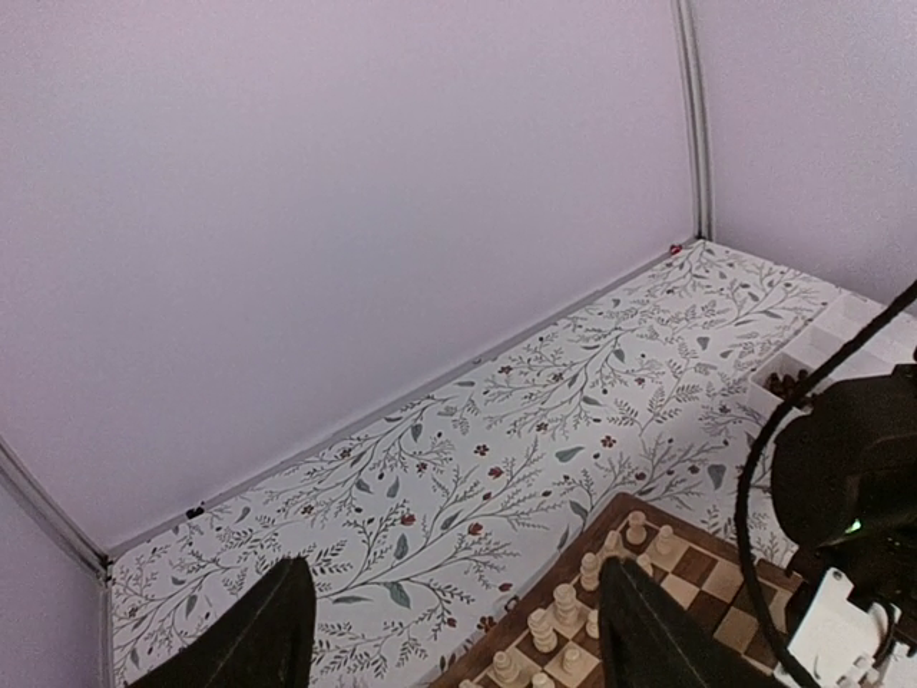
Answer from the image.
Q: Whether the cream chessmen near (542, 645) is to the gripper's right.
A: Yes
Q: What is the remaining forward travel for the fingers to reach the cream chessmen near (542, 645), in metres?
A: 0.118 m
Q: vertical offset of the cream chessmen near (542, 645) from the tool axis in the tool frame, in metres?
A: 0.250 m down
